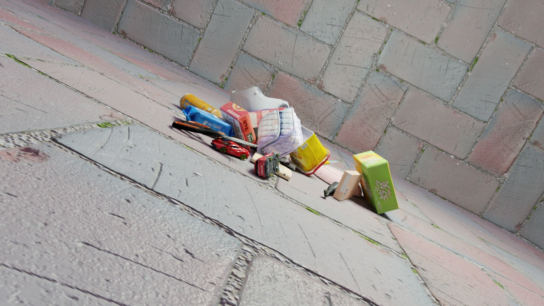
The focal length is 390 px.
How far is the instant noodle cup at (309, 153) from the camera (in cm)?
123.5
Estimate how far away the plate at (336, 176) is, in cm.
135.2
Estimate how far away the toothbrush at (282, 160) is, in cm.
121.7
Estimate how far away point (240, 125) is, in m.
1.13
